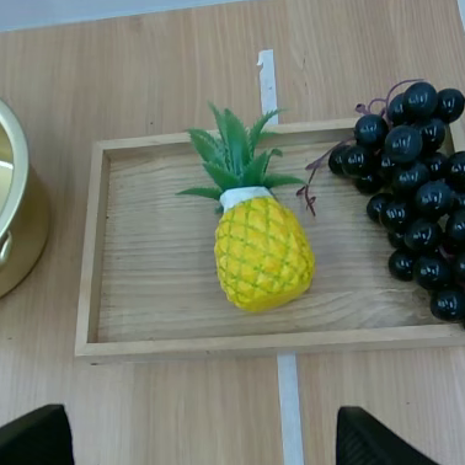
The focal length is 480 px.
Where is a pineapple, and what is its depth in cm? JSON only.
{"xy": [262, 251], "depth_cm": 26.3}
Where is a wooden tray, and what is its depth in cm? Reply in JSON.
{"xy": [153, 303], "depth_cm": 32.3}
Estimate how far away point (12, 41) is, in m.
0.422
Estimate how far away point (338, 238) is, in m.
0.323
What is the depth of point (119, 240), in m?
0.340
